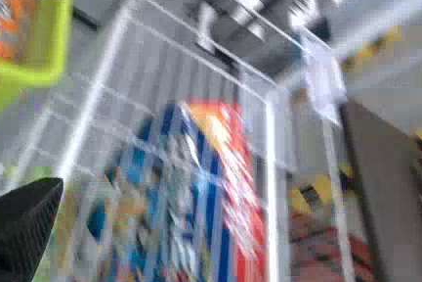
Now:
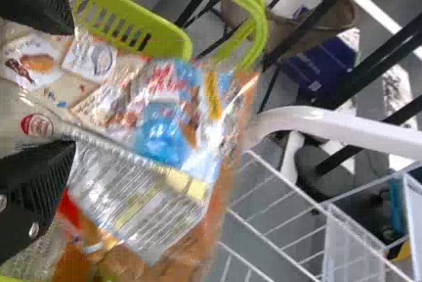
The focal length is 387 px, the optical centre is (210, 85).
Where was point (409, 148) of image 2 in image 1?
out of view
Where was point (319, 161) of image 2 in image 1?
[231, 30]
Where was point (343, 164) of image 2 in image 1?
[251, 32]
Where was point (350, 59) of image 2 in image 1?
out of view
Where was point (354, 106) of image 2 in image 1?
out of view
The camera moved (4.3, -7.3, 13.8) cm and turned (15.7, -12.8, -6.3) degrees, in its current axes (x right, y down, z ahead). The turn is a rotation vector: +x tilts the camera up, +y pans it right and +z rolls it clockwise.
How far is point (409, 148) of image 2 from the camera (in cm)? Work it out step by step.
Same point in image 1: out of view, so can't triangulate
Depth ≈ 26.2 cm
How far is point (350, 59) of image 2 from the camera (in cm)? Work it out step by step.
Same point in image 1: out of view, so can't triangulate
Depth ≈ 263.5 cm
